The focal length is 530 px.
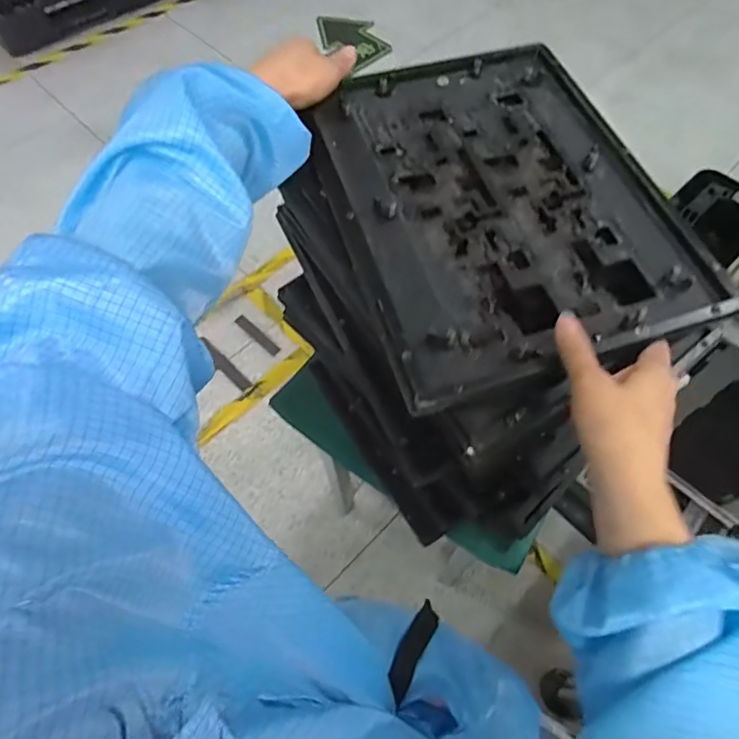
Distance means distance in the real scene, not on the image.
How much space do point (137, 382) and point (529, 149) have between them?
0.401 metres

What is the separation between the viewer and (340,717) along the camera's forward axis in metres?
0.269

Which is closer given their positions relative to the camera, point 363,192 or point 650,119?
point 363,192

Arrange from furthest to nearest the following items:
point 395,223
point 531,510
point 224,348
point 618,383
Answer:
point 224,348 > point 531,510 > point 395,223 > point 618,383

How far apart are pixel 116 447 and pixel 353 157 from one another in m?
0.338

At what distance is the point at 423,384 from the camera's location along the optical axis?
1.216ft

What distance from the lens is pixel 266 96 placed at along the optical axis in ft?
1.228

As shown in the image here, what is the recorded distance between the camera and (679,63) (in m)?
1.800

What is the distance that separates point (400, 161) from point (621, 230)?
20.1cm

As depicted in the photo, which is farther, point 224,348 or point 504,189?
point 224,348

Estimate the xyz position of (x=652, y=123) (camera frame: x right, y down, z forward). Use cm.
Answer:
(96.6, -83.7, 172.7)

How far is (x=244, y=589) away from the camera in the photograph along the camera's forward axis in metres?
0.288

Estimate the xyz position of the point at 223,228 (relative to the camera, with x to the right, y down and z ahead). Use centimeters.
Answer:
(-9.7, -9.5, 35.2)

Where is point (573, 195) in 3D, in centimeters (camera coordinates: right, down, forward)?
(18.0, -15.3, 45.3)

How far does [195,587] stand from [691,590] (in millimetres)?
243

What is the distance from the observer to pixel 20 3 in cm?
180.2

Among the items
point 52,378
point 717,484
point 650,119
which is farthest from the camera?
point 650,119

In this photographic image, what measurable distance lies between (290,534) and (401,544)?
0.789 ft

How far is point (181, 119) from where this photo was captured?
33.1cm

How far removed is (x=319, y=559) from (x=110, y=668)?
3.180 feet

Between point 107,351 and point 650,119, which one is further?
point 650,119

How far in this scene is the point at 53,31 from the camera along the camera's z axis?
185.7 centimetres

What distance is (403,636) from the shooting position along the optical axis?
52.0cm
